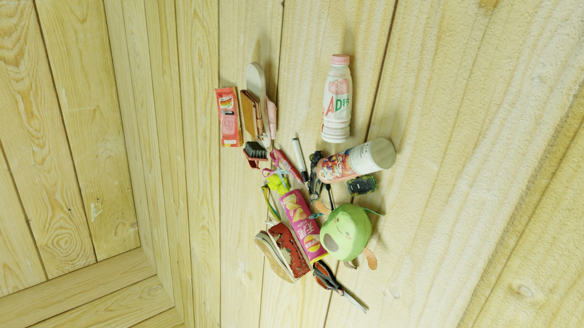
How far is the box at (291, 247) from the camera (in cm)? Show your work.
Edges: (275, 224), (303, 275)
True size across the line of sight ~ 17.7 cm
Size in pixels = sqrt((303 - 275)**2 + (275 - 224)**2) = 58 px
Focal length ~ 420 px
Depth = focal length * true size / size in pixels = 420 * 17.7 / 58 = 128.2 cm
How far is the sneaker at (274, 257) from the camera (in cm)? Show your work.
Edges: (261, 230), (292, 283)
True size across the line of sight ~ 20.3 cm
Size in pixels = sqrt((292 - 261)**2 + (283 - 230)**2) = 61 px
Depth = focal length * true size / size in pixels = 420 * 20.3 / 61 = 139.8 cm
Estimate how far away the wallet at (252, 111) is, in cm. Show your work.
Edges: (247, 90), (257, 139)
True size across the line of sight ~ 14.7 cm
Size in pixels = sqrt((257 - 247)**2 + (139 - 90)**2) = 50 px
Depth = focal length * true size / size in pixels = 420 * 14.7 / 50 = 123.5 cm
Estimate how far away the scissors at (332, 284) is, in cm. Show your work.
Edges: (318, 260), (365, 313)
True size across the line of sight ~ 20.5 cm
Size in pixels = sqrt((365 - 318)**2 + (313 - 260)**2) = 71 px
Depth = focal length * true size / size in pixels = 420 * 20.5 / 71 = 121.3 cm
